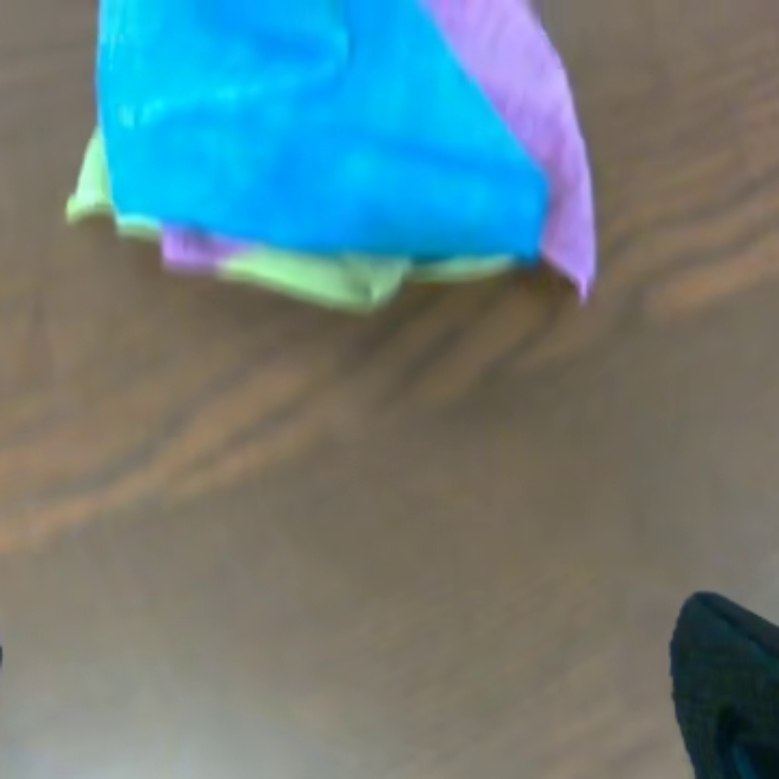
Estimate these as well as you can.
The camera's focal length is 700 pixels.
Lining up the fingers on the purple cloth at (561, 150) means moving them 9.7 centimetres to the right and 3.9 centimetres up.
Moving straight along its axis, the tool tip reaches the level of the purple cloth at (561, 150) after 23.9 centimetres.
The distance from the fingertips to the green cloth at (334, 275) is 22.4 centimetres.
